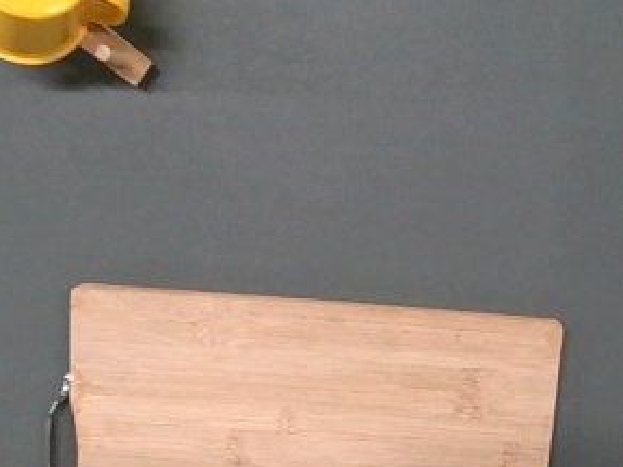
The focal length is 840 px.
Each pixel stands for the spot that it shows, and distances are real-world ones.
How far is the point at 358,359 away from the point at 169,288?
13.7 cm

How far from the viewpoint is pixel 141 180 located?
1.906ft

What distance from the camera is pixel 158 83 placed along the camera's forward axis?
1.889 ft

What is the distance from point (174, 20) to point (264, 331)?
0.693ft

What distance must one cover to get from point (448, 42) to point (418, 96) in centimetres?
3.9

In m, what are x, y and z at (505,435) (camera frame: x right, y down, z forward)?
(0.131, 0.137, 0.550)

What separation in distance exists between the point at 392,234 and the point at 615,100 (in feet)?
0.556

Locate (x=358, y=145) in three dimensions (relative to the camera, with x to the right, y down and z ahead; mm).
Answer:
(32, -57, 564)

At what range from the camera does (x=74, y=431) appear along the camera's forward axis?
0.593m

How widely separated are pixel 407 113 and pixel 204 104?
0.439 feet

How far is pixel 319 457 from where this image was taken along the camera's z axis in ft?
1.858

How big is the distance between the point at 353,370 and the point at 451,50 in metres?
0.219

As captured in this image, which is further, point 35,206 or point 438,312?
point 35,206

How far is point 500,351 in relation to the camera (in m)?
0.548

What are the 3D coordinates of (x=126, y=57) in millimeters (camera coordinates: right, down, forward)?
(-114, -109, 553)

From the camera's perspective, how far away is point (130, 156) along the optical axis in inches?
22.86

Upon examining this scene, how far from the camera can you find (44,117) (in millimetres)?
585

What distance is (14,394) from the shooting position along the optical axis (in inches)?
23.61

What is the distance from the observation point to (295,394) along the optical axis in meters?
0.565

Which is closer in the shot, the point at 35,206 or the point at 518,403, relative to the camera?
the point at 518,403

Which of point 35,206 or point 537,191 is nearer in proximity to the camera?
point 537,191
